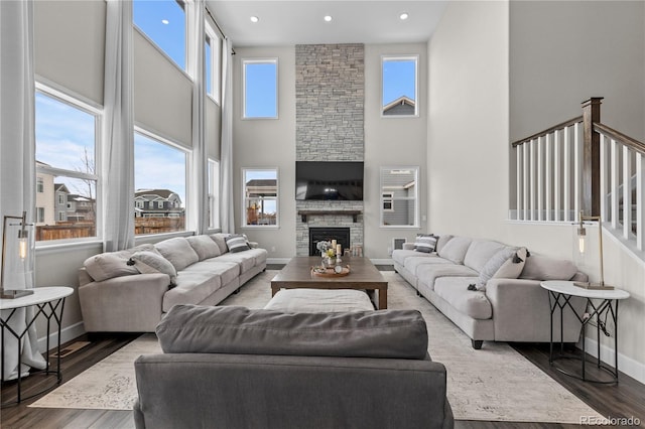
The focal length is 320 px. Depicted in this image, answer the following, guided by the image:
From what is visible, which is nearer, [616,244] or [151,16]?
[616,244]

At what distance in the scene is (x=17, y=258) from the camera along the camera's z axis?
2.38 metres

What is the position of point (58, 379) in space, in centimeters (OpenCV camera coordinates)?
(-187, 117, 228)

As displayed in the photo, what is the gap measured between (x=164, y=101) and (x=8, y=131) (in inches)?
109

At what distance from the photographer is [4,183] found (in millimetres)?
2275

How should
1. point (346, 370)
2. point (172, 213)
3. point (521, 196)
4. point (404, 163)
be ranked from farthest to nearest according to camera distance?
point (404, 163) > point (172, 213) > point (521, 196) > point (346, 370)

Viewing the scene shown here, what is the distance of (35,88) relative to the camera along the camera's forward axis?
9.24ft

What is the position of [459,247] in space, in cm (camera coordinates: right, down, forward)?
(206, 49, 483)

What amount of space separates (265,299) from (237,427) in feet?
11.1

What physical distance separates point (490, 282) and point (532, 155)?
67.1 inches

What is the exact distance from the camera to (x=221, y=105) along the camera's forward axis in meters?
7.19

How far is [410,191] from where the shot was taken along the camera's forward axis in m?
7.69

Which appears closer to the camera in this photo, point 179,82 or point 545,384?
point 545,384

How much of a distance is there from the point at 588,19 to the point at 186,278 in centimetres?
578

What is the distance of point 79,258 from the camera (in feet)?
10.4

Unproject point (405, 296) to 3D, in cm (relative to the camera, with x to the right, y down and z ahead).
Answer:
(116, 115, 449)

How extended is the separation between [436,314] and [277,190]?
16.3ft

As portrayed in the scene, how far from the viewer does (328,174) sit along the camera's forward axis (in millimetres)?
7488

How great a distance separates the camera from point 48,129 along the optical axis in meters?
3.04

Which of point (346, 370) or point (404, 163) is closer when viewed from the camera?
point (346, 370)

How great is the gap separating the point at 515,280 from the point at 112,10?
497cm

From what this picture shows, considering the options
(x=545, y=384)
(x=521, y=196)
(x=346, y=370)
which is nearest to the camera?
(x=346, y=370)

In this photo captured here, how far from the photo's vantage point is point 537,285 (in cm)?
275
